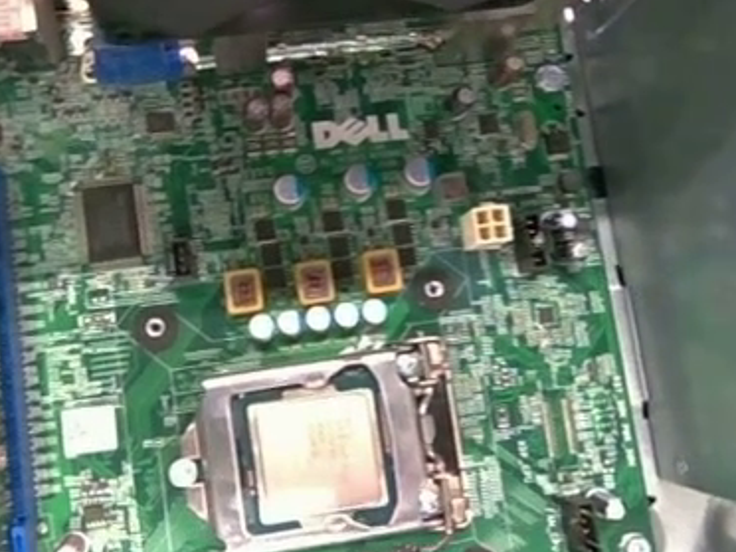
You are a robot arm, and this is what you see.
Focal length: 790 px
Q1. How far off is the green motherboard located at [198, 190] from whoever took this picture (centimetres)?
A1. 21.0 cm

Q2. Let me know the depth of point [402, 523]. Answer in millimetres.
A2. 203 mm

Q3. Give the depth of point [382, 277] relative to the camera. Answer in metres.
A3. 0.208 m

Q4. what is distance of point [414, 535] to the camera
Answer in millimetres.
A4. 207 mm

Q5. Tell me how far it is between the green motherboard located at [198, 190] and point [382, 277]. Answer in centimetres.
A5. 5.5 cm

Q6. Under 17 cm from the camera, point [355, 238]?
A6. No

